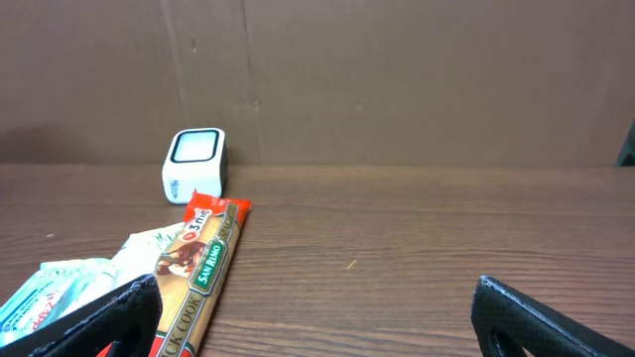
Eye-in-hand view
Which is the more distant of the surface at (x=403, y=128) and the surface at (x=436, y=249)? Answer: The surface at (x=403, y=128)
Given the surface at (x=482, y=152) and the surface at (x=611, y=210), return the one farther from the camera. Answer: The surface at (x=482, y=152)
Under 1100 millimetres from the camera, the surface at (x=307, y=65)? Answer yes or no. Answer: Yes
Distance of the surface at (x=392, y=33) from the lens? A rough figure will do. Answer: 539 millimetres
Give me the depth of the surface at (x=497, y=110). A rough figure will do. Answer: 580 millimetres
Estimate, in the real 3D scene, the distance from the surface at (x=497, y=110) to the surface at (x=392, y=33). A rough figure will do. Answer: 238 millimetres
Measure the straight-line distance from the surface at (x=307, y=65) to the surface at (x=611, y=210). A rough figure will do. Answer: 527 millimetres
